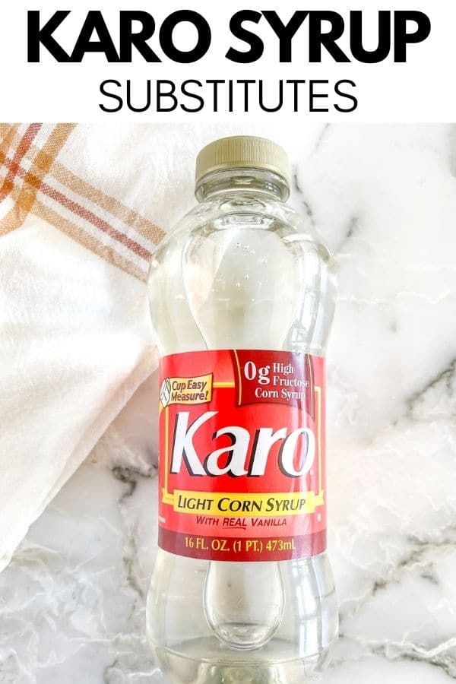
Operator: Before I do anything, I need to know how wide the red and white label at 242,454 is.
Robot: 2.2 in
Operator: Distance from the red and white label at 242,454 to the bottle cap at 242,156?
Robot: 4.2 in
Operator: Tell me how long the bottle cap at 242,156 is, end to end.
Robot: 1.3 in
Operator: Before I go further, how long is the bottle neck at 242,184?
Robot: 1.4 in
